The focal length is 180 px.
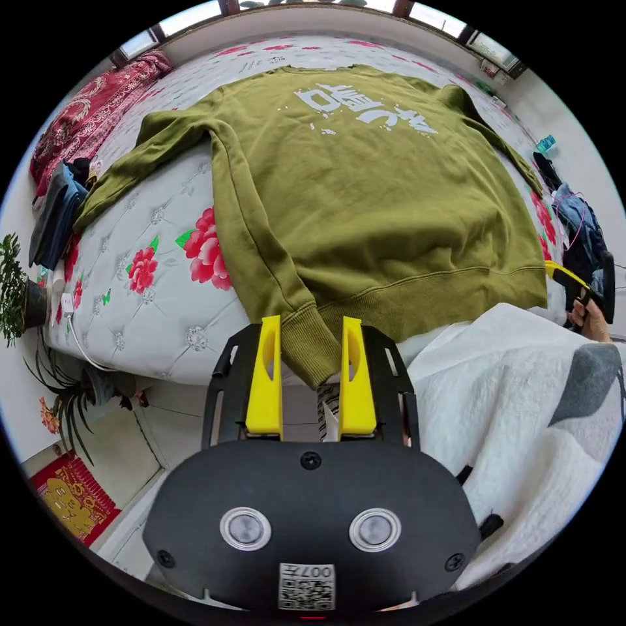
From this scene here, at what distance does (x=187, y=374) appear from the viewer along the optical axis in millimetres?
210

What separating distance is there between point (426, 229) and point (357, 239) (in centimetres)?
8.6

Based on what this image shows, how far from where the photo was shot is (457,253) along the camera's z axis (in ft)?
0.587

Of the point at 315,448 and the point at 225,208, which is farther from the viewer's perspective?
the point at 225,208

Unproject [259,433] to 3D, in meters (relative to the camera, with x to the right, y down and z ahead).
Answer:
(-0.021, 0.044, 0.060)

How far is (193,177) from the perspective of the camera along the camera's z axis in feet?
0.647

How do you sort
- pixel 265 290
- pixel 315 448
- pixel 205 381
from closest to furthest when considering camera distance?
pixel 315 448, pixel 265 290, pixel 205 381

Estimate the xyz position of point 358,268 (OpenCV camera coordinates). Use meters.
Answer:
(0.045, -0.053, 0.185)

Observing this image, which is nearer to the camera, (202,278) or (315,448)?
(315,448)

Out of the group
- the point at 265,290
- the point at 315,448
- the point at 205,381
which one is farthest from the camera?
the point at 205,381

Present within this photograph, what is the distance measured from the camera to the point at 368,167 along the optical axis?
19.1cm

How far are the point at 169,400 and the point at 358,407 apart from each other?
1.569 m

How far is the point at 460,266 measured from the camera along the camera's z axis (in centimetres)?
18.1

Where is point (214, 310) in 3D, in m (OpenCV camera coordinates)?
(-0.120, -0.009, 0.199)

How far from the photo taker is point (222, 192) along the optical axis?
6.82 inches

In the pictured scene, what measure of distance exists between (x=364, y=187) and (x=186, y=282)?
257mm

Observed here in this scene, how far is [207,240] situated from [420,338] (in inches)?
11.48

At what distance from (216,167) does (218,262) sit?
14.0 cm

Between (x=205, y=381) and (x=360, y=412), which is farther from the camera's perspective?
(x=205, y=381)

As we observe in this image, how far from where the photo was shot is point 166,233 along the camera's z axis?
20.1 cm

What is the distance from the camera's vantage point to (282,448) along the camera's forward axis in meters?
0.049

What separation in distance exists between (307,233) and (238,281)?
89 millimetres

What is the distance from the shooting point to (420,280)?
0.592 feet
